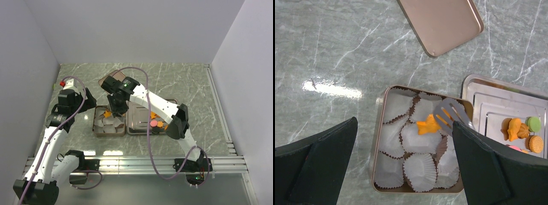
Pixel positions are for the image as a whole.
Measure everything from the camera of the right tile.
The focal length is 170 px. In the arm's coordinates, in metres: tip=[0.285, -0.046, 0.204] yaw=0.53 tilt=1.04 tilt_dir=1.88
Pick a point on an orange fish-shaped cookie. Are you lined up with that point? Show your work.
Orange fish-shaped cookie: at (428, 126)
Where the gripper would land if lowered vertically: (376, 122)
Offset right in the picture ~ 0.089 m
Offset up in the picture ~ -0.006 m
Picture right, in the arm's axes = (cos(yaw), sin(yaw)) = (cos(0.53), sin(0.53)) = (0.863, 0.506)
Picture up, in the arm's axes = (-sin(yaw), cos(yaw)) = (-0.506, 0.863)
Move = offset right * picture right + offset up * picture up = 0.089 * (0.863, 0.506) + (-0.006) * (-0.506, 0.863) = (0.080, 0.040) m
Target = tip + move = (0.285, -0.046) + (0.080, 0.040) = (0.365, -0.006) m
Length of the move = sqrt(0.080**2 + 0.040**2) = 0.089 m
Lined up (within 0.02 m)? 0.089 >= 0.02, so no
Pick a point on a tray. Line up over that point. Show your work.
Tray: at (497, 100)
Where the gripper would land if lowered vertically: (376, 122)
Offset right in the picture ~ 0.313 m
Offset up in the picture ~ 0.060 m
Picture right, in the arm's axes = (cos(yaw), sin(yaw)) = (cos(0.53), sin(0.53)) = (0.863, 0.506)
Picture up, in the arm's axes = (-sin(yaw), cos(yaw)) = (-0.506, 0.863)
Move = offset right * picture right + offset up * picture up = 0.313 * (0.863, 0.506) + 0.060 * (-0.506, 0.863) = (0.240, 0.210) m
Target = tip + move = (0.285, -0.046) + (0.240, 0.210) = (0.525, 0.164) m
Length of the move = sqrt(0.240**2 + 0.210**2) = 0.319 m
Lined up before moving (within 0.02 m)? 0.319 >= 0.02, so no
